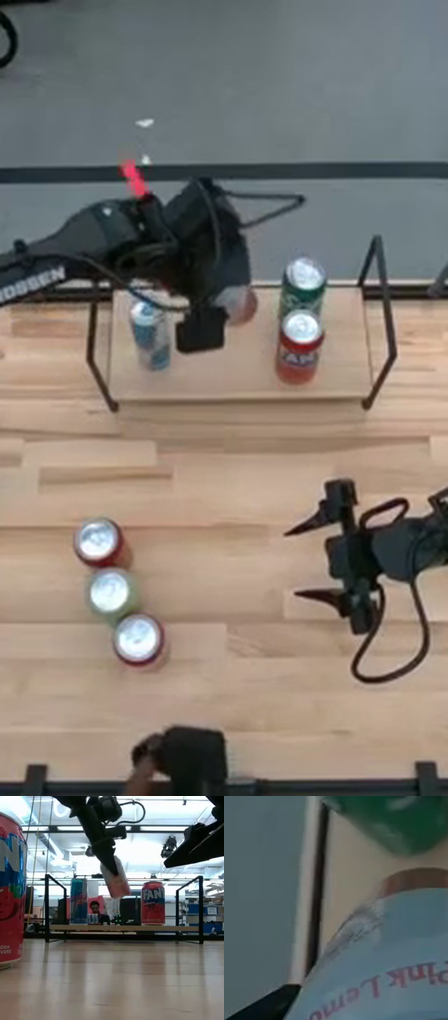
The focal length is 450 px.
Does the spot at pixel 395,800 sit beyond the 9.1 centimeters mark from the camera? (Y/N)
Y
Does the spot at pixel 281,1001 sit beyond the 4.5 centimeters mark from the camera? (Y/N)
Y
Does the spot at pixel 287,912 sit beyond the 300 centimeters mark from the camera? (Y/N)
N
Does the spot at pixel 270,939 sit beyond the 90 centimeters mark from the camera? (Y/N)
Y
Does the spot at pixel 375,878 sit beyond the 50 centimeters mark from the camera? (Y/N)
N
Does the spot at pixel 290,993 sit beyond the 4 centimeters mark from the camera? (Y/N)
Y
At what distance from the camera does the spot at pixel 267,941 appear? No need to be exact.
132 centimeters
